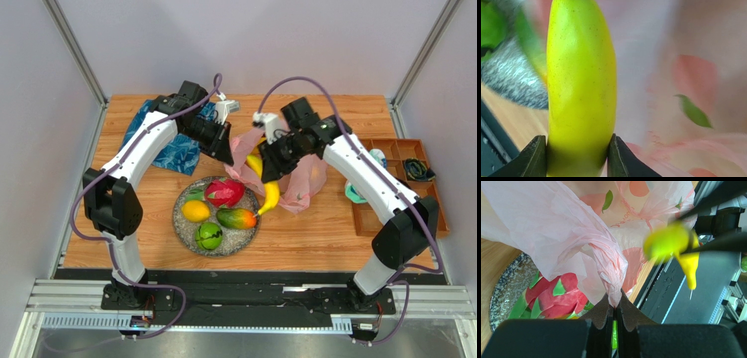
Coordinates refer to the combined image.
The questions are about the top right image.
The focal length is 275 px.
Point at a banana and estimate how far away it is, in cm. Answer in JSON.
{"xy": [578, 66], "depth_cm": 11.1}
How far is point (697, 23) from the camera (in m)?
0.29
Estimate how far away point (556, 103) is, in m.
0.12
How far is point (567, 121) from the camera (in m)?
0.12
